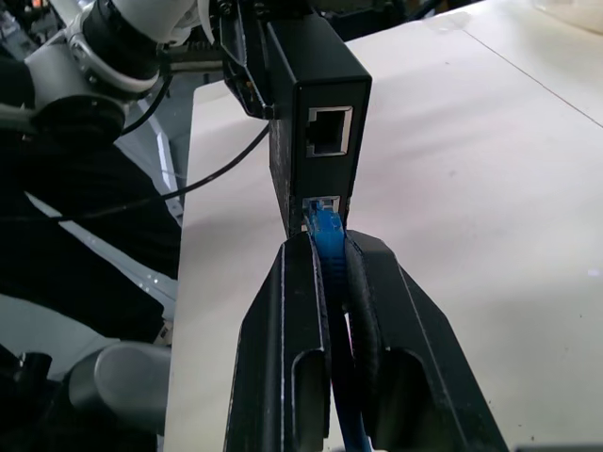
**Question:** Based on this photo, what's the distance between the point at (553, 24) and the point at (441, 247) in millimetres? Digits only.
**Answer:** 355

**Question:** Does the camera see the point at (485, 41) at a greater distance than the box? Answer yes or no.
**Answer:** Yes.

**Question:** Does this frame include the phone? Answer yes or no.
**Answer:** No.

